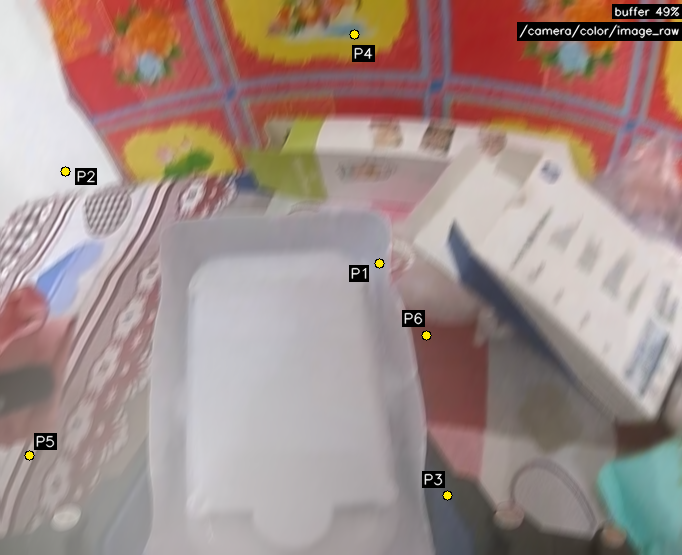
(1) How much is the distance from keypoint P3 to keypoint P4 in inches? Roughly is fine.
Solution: 10 inches
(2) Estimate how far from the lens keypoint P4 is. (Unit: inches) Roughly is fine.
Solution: 9 inches
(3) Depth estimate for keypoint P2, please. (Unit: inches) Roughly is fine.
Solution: 13 inches
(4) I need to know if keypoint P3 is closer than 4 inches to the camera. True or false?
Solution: true
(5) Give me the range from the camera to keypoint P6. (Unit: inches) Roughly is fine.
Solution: 8 inches
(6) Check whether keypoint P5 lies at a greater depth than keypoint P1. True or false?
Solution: true
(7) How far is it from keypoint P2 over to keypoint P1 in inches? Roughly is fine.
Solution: 15 inches
